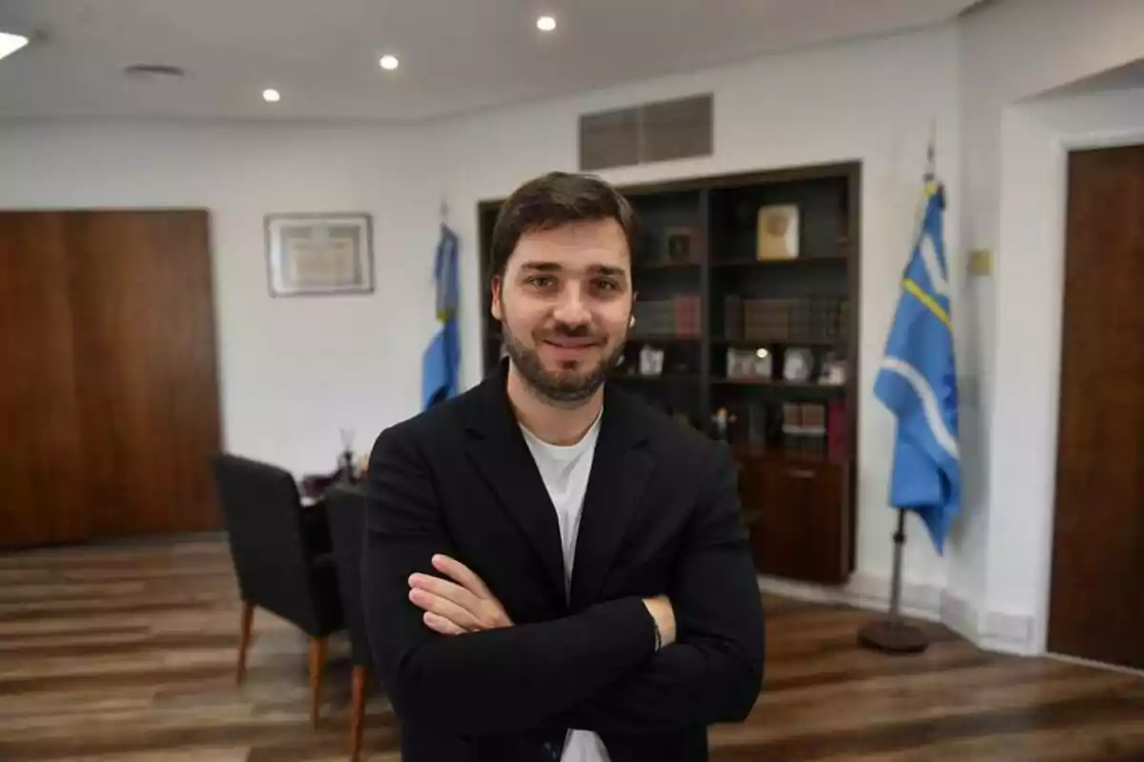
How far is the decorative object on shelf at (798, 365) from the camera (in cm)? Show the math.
Edge pixels: (798, 347), (798, 383)
Actual size: about 18.6 cm
Apparent size = 383 - 347 = 36 px
Focal length: about 880 px
Distance from the camera = focal length * actual size / apparent size = 880 * 18.6 / 36 = 454.7 cm
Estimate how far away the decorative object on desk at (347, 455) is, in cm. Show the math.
Edge pixels: (345, 427), (348, 483)
Actual size: about 25.0 cm
Apparent size = sqrt((348 - 345)^2 + (483 - 427)^2) = 56 px
Distance from the camera = focal length * actual size / apparent size = 880 * 25.0 / 56 = 392.9 cm
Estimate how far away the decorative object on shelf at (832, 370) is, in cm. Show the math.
Edge pixels: (832, 351), (832, 385)
Actual size: about 17.3 cm
Apparent size = 385 - 351 = 34 px
Distance from the camera = focal length * actual size / apparent size = 880 * 17.3 / 34 = 447.8 cm
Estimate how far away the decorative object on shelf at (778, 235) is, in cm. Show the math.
Edge pixels: (778, 204), (778, 260)
Actual size: about 28.9 cm
Apparent size = 260 - 204 = 56 px
Distance from the camera = focal length * actual size / apparent size = 880 * 28.9 / 56 = 454.1 cm
